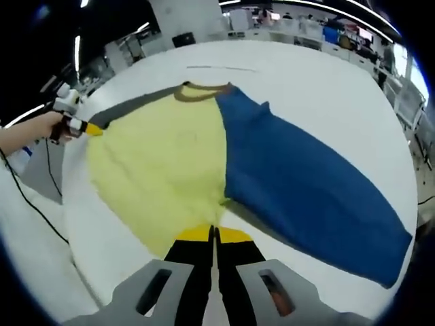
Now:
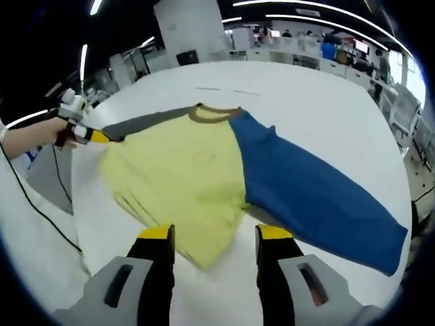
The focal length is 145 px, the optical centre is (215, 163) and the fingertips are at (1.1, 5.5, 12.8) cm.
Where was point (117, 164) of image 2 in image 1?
[101, 152]
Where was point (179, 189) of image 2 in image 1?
[156, 176]
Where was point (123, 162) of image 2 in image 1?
[106, 149]
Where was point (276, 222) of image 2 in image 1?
[260, 220]
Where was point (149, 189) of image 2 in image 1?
[126, 178]
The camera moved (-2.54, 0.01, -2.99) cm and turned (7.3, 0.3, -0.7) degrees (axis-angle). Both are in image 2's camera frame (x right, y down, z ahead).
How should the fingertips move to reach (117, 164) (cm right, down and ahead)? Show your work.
Same point in image 1: (101, 152)
Lens distortion: too large to triangulate
Depth by eye ≈ 26.4 cm
Right of the camera ≈ -21.3 cm
Down from the camera ≈ 0.2 cm
From the fingertips = (right, down, depth) - fingertips = (-21.3, 0.2, 26.4) - (1.1, 5.5, 12.8) = (-22.4, -5.3, 13.6) cm
Between the fingers? no
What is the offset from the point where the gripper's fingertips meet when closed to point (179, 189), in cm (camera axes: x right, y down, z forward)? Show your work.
Same point in image 1: (156, 176)
Lens distortion: too large to triangulate
Depth by eye ≈ 19.5 cm
Right of the camera ≈ -5.0 cm
Down from the camera ≈ 3.7 cm
From the fingertips = (right, down, depth) - fingertips = (-5.0, 3.7, 19.5) - (1.1, 5.5, 12.8) = (-6.1, -1.8, 6.7) cm
Between the fingers? no
